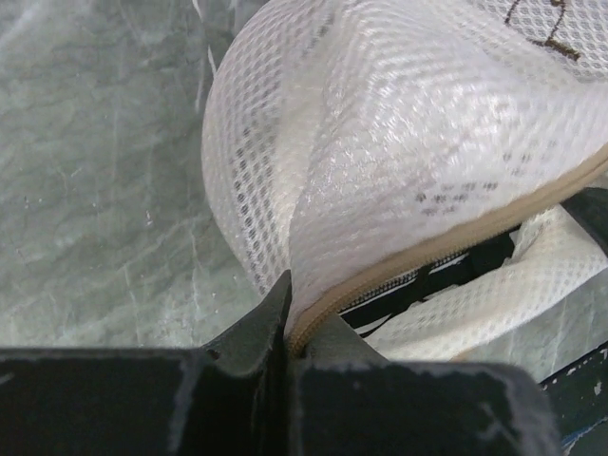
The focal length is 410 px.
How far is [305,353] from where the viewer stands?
79 mm

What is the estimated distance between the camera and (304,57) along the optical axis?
138 millimetres

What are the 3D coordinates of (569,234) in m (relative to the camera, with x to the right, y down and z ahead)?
(0.127, 0.003, 0.190)

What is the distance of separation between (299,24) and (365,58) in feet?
0.120

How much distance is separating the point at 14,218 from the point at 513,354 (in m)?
0.316

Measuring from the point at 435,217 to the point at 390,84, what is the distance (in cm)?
3.9

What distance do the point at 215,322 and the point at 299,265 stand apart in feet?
0.373

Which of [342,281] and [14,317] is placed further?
[14,317]

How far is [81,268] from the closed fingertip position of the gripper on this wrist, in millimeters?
106

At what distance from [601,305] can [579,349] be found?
0.040 metres

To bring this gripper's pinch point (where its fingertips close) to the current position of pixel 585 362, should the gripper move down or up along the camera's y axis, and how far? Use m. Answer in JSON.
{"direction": "down", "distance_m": 0.093}

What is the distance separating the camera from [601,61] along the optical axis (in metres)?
0.165

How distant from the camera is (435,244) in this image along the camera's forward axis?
97 mm

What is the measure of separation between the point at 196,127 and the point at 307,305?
12.4 cm

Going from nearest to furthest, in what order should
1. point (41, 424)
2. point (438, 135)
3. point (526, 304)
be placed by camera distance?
point (41, 424) < point (438, 135) < point (526, 304)

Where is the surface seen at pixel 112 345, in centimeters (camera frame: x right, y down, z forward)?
(-9.0, 5.6, 19.6)

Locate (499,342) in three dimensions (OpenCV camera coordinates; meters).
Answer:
(0.141, 0.082, 0.288)

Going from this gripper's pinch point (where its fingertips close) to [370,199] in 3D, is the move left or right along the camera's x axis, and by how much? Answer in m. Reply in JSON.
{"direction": "right", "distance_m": 0.018}

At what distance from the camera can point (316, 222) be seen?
113mm

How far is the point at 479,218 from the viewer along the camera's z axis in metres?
0.097

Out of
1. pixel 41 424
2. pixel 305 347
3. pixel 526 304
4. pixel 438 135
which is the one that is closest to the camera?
pixel 41 424

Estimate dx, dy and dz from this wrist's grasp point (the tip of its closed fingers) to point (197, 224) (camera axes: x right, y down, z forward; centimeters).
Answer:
(-5.1, -2.0, 5.3)

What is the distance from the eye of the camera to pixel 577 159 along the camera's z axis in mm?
100

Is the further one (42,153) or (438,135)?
(42,153)

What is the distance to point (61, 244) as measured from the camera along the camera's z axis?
18.3cm

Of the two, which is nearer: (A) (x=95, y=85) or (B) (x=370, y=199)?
(B) (x=370, y=199)

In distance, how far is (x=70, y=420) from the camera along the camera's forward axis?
3.1cm
